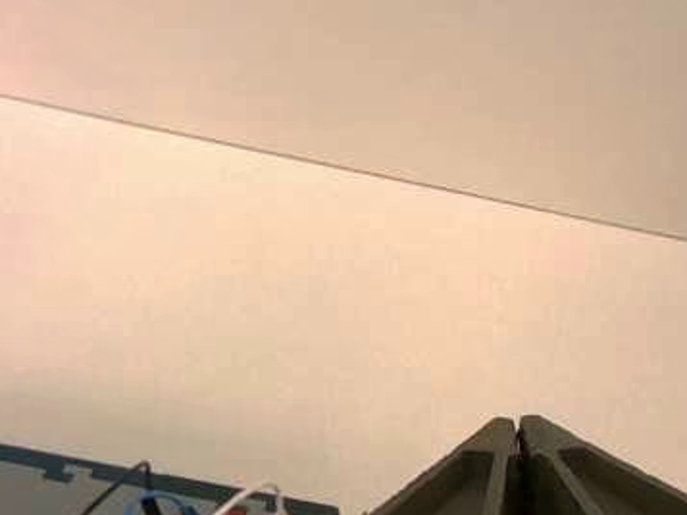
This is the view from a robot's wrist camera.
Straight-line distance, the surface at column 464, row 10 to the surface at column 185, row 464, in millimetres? 391
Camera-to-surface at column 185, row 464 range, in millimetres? 559
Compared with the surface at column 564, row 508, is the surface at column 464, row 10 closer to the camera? No
